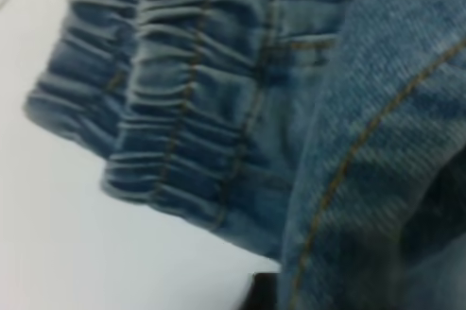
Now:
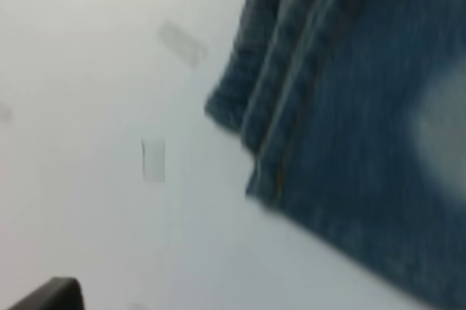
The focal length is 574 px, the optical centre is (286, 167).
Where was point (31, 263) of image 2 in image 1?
out of view
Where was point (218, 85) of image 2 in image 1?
[56, 73]
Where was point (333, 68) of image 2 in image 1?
[277, 60]
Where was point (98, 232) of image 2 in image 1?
out of view
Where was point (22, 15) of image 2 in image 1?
out of view
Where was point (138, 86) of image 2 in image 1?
out of view
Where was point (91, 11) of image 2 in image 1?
out of view
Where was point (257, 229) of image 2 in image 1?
[145, 286]
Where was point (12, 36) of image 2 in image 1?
out of view
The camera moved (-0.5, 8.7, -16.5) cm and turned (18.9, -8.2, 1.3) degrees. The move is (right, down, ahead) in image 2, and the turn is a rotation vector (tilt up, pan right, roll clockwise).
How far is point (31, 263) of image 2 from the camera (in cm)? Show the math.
Same point in image 1: out of view, so can't triangulate
Depth by eye ~ 38.2 cm
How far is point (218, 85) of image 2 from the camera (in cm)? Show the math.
Same point in image 1: (56, 73)
Lens distortion: small
With the camera's turn undone = (56, 73) rotated by (-18.9, 8.2, -1.3) degrees = (147, 268)
Disparity in y = 268 - 85 = 183 px
Pixels from centre = 268 - 167 = 101 px
Depth = (focal length * move down - pixels from centre * move ahead) / disparity = (574 * 8.7 - 101 * (-16.5)) / 183 = (4993.8 - (-1666.5)) / 183 = 6660.3 / 183 = 36.4 cm
